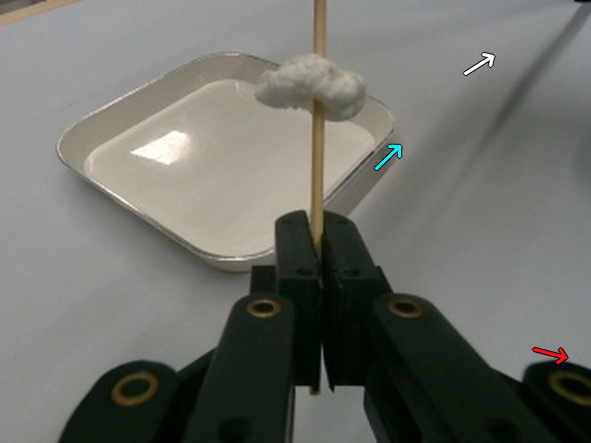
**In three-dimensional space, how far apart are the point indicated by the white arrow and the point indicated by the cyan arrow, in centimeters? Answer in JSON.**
{"value_cm": 15.6}

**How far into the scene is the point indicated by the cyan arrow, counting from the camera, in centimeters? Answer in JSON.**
{"value_cm": 24.7}

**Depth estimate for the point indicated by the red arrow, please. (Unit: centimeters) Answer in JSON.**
{"value_cm": 15.8}

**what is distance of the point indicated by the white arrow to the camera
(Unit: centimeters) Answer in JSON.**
{"value_cm": 33.3}

